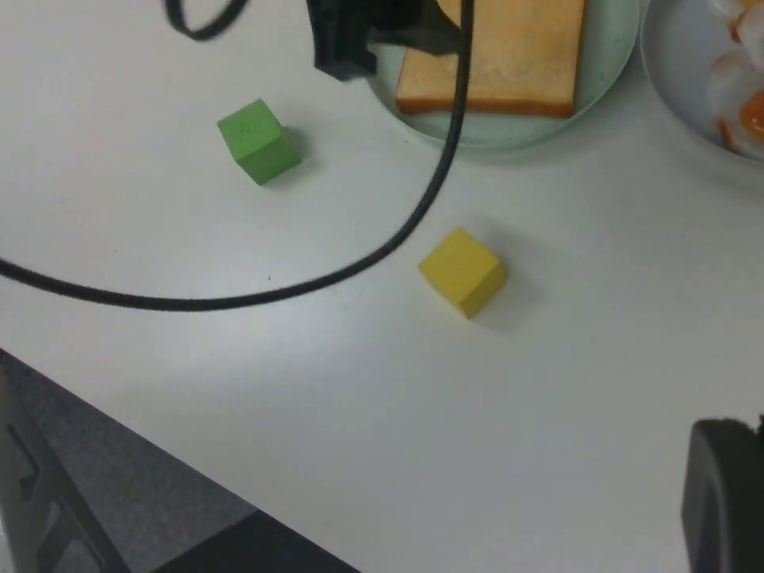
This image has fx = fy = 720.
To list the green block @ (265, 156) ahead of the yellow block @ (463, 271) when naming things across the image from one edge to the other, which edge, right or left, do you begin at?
left

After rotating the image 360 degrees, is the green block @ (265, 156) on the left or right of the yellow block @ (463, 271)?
left

